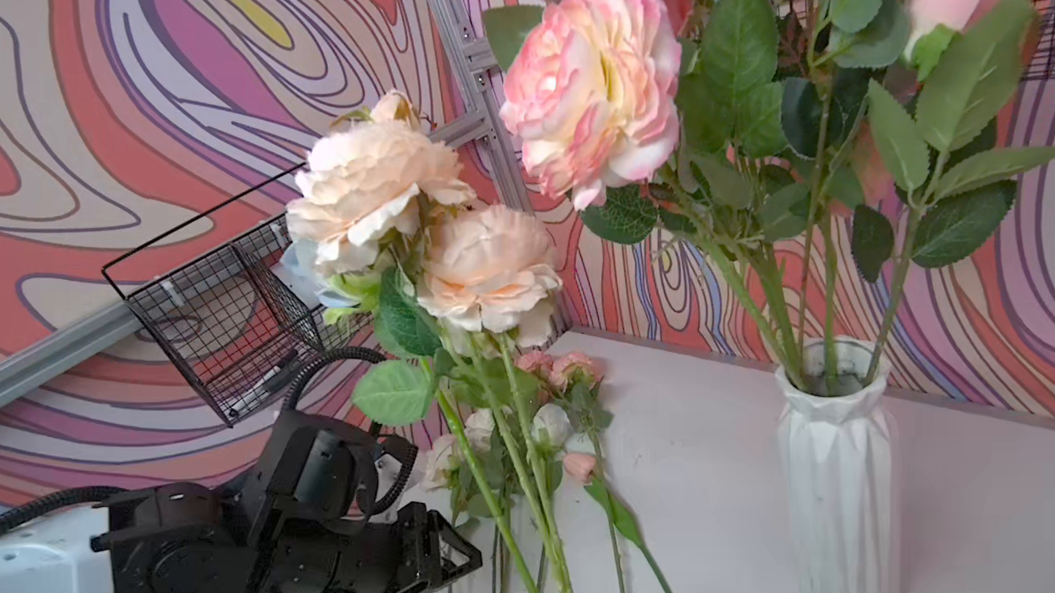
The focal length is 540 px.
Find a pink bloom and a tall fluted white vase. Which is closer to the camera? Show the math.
Pink bloom: pixel (587, 113), depth ≈ 19.3 cm
Tall fluted white vase: pixel (834, 431), depth ≈ 35.6 cm
Comparison: 19.3 < 35.6
Answer: pink bloom
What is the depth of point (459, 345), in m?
0.273
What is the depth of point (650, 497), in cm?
64.1
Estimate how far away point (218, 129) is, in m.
0.629
